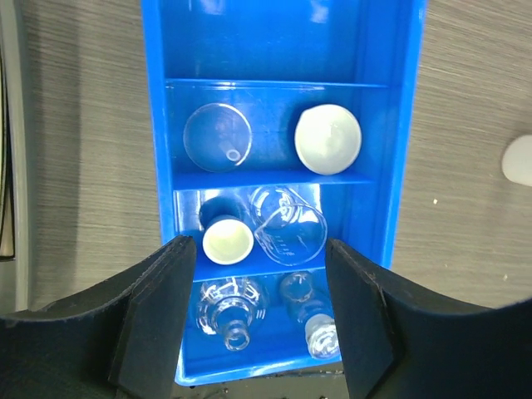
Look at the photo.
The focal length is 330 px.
Does the TCP fall short of the small white cup at (x=228, y=238) after 0.13 meters along its heading?
Answer:
no
Q: lateral offset of the small white cup at (x=228, y=238) from the end effector's fingertips. Measure in m. A rough figure will do.
Answer:
left 0.03
Does the blue tray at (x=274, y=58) lie left or right of the jaws?
Answer:
right
how far ahead along the gripper direction is the blue tray
Measure in m. A rough figure will do. Digits only.
Answer:
0.21
